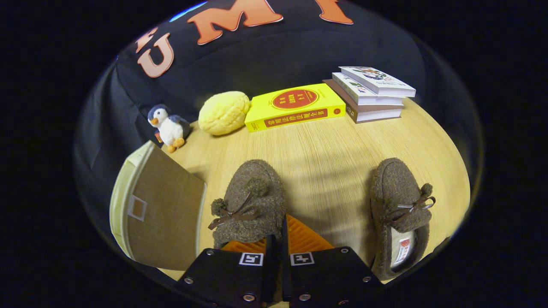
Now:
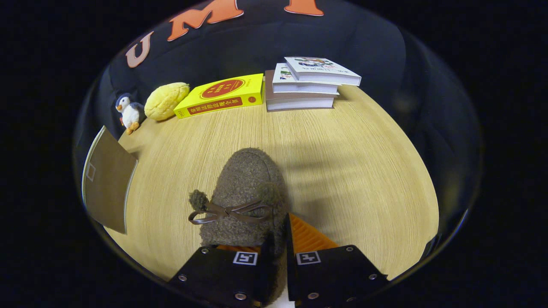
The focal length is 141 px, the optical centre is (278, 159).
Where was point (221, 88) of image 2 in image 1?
[294, 99]
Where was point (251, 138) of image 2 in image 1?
[360, 149]
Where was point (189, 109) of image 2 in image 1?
[266, 121]
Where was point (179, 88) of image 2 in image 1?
[242, 97]
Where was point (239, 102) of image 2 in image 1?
[325, 114]
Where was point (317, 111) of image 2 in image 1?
[392, 122]
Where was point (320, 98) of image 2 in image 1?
[392, 110]
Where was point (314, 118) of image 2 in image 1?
[394, 128]
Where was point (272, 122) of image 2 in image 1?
[367, 133]
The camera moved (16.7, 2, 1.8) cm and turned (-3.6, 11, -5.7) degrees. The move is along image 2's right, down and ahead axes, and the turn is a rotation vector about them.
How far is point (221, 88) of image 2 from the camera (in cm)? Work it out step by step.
In image 1: (294, 99)
Lens distortion: too large to triangulate
Depth: about 34.2 cm
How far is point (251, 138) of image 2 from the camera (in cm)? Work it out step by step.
In image 1: (360, 149)
Lens distortion: too large to triangulate
Depth: about 25.6 cm
